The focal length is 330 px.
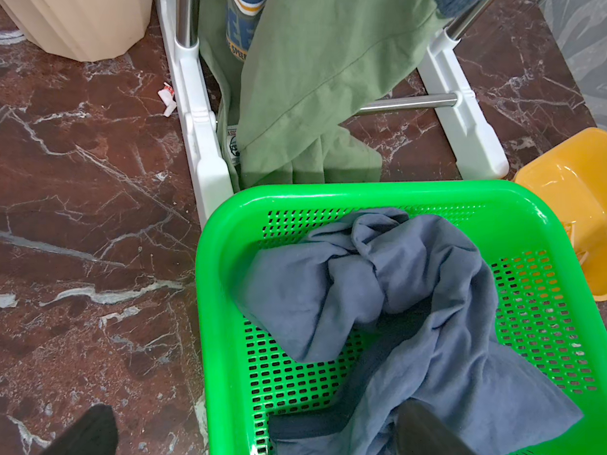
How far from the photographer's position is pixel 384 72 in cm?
21.8

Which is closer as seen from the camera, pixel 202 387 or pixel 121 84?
pixel 202 387

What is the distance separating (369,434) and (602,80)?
31.01 inches

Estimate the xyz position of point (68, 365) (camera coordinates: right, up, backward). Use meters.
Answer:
(-0.206, -0.113, -0.258)

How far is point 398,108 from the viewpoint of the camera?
448mm

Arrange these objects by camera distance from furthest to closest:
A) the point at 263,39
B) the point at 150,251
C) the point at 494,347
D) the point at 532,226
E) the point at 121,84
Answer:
1. the point at 532,226
2. the point at 121,84
3. the point at 150,251
4. the point at 494,347
5. the point at 263,39

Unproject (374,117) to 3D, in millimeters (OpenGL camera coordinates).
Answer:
(94, 143, -480)

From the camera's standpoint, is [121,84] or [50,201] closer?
[50,201]

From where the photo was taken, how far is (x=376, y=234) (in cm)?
31.3

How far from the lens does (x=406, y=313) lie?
0.32 m

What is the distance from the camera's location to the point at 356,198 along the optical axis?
11.96 inches

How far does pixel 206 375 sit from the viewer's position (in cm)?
21.2

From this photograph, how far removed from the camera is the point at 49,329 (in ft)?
0.85

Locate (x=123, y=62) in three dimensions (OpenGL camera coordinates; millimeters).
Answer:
(-215, 184, -367)

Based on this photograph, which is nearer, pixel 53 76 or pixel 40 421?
pixel 40 421

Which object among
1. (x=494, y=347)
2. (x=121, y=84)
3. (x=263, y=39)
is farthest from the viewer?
(x=121, y=84)

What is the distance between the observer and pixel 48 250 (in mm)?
279

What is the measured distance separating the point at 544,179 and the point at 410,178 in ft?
0.74

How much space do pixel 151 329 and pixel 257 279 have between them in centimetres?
11.3

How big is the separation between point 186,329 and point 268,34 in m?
0.24

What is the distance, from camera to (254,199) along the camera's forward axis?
0.26 metres

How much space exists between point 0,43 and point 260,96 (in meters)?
0.32

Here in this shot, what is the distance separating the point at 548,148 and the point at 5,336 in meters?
0.76
